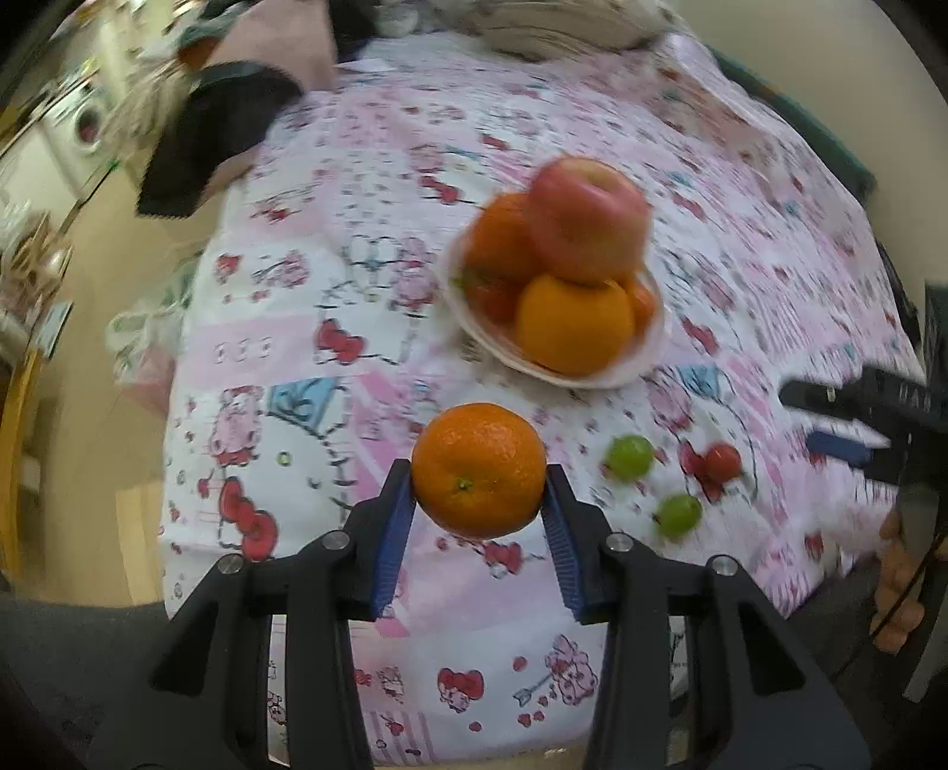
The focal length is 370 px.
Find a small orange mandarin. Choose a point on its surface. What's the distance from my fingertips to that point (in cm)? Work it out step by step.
Where the fingertips would meet: at (475, 474), depth: about 13.1 cm
Small orange mandarin: at (479, 469), depth: about 10.1 cm
Ahead = object depth - fingertip depth = 10.1 - 13.1 = -3.0 cm
Right of the fingertips: about 0.1 cm
Down from the fingertips: about -0.9 cm
Straight-line distance = sqrt(ahead^2 + right^2 + down^2) = sqrt((-3.0)^2 + 0.1^2 + (-0.9)^2) = 3.1 cm
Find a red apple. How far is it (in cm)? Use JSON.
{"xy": [586, 218], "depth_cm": 17.2}
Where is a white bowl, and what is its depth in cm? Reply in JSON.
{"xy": [645, 355], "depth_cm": 26.7}
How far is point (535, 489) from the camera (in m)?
0.106
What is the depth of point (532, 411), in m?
0.252
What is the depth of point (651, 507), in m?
0.229
